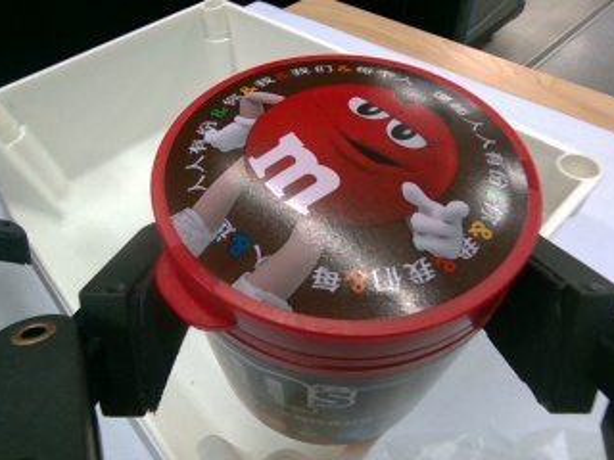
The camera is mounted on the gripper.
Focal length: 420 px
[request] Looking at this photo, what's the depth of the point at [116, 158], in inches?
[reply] 12.7 inches
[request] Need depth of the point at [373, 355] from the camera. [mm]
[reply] 61 millimeters
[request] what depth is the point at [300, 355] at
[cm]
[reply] 6.3 centimeters
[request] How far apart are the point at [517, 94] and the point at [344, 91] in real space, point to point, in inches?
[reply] 13.9 inches
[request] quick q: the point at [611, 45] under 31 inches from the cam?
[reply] No
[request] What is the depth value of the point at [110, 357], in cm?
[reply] 6.9 centimeters
